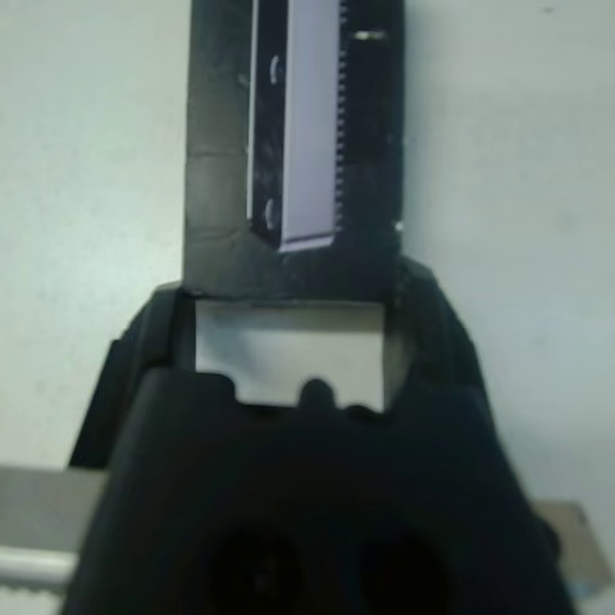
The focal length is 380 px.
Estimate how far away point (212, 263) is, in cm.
9.4
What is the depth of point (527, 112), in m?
0.11
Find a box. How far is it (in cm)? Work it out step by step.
Pixel: (296, 112)
Edges: (187, 147), (401, 151)
Apparent size = √((401 - 187)² + (151 - 147)²) = 214 px
Actual size ≈ 5.4 cm
Distance from the camera = focal length · actual size / apparent size = 380 · 5.4 / 214 = 9.6 cm
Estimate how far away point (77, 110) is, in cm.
12.6
